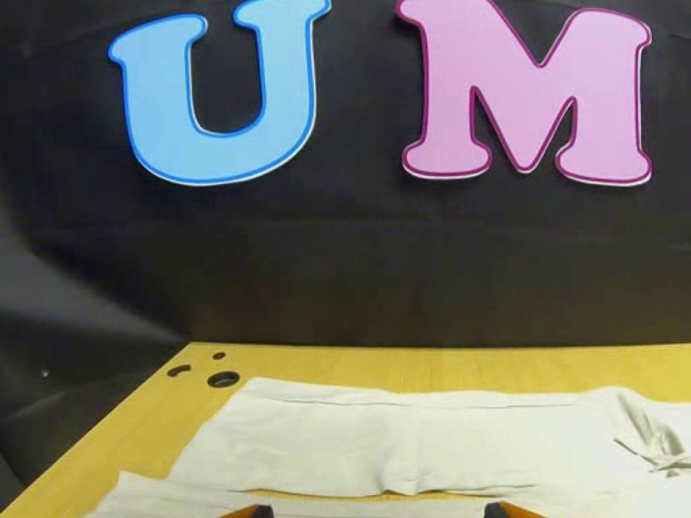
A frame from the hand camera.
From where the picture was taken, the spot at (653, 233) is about 534 millimeters away.
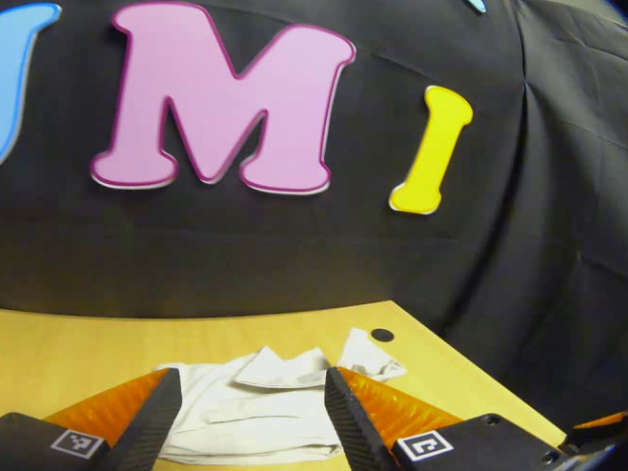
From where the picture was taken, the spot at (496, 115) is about 612 millimeters away.
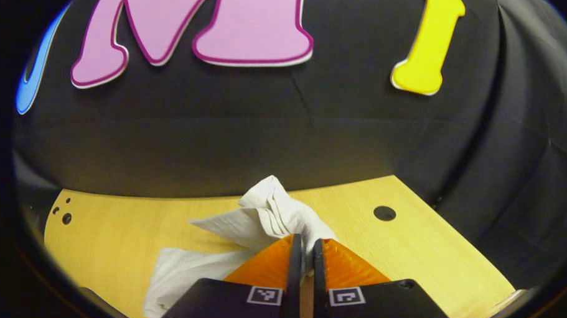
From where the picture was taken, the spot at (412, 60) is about 253 millimeters away.
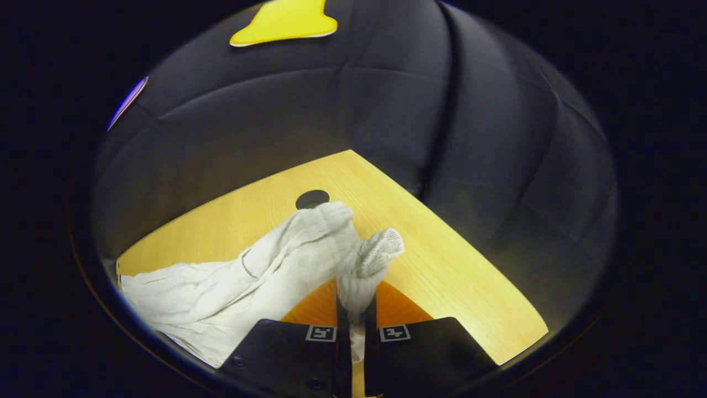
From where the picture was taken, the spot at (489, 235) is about 371 millimeters away.
